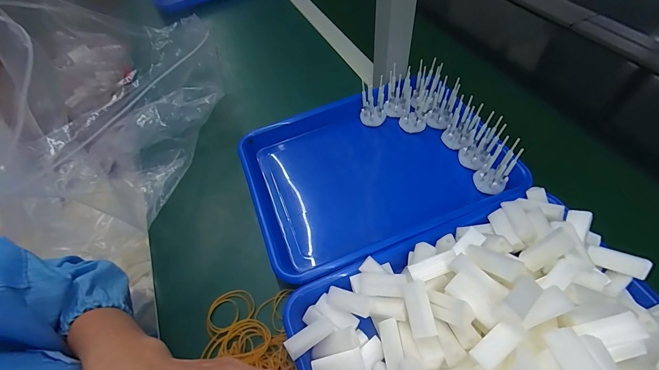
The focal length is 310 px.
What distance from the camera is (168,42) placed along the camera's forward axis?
497 mm

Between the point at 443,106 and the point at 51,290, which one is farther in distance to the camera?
the point at 443,106

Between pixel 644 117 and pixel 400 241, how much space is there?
1.488 metres

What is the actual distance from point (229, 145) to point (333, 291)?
0.290 meters

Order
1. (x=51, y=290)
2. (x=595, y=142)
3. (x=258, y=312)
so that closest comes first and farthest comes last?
(x=51, y=290), (x=258, y=312), (x=595, y=142)

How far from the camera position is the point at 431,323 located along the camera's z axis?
0.882 ft

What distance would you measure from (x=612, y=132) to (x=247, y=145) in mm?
1574

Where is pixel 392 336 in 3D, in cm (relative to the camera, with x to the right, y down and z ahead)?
(5.9, 14.1, 29.1)

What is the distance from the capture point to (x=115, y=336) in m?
0.242

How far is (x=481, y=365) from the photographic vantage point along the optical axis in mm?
233

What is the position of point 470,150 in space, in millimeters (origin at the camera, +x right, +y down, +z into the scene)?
(188, -46, 415)

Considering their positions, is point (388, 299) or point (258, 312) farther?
point (258, 312)

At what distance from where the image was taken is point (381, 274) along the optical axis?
0.999 ft

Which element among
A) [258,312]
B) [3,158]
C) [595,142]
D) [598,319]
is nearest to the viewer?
[598,319]

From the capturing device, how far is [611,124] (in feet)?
4.315

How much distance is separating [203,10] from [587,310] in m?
0.988

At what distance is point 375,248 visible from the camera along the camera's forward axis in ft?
1.120

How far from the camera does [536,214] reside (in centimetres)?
32.6

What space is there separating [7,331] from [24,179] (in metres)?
0.288

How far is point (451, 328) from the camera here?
0.259m

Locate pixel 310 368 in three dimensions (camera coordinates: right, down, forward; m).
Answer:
(-0.017, 0.164, 0.279)

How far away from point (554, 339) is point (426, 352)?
9.3cm
